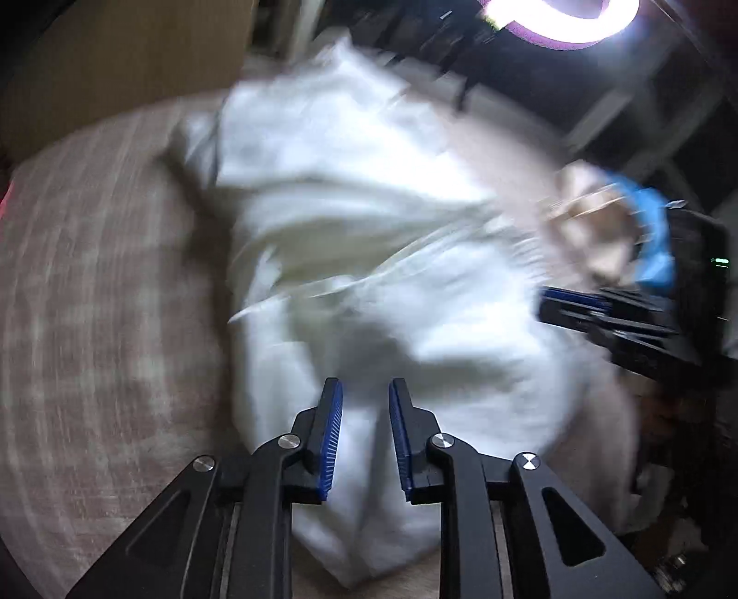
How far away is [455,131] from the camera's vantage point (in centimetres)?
39.9

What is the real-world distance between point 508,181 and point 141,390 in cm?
52.0

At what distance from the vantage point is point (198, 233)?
0.189m

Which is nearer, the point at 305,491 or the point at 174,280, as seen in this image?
the point at 305,491

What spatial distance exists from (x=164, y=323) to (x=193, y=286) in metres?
0.034

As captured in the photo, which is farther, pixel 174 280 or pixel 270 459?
pixel 174 280

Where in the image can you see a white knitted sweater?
[378, 221]

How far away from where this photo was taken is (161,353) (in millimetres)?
152

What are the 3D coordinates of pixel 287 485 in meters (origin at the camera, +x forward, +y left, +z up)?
(0.063, 0.021, -0.046)

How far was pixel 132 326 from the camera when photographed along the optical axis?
0.149 m

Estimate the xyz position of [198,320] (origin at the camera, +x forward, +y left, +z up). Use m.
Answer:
(0.167, 0.112, -0.006)

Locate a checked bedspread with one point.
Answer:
[101,295]

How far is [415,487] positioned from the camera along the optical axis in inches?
2.51

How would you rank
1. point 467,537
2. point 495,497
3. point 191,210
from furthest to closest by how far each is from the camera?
point 191,210
point 495,497
point 467,537

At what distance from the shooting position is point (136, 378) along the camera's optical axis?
0.456 ft

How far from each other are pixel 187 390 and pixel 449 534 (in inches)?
6.58

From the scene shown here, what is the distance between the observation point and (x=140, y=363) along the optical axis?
144 mm

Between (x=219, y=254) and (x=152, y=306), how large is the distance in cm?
6.4

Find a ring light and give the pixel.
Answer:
(567, 18)

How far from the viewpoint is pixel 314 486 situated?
0.209ft
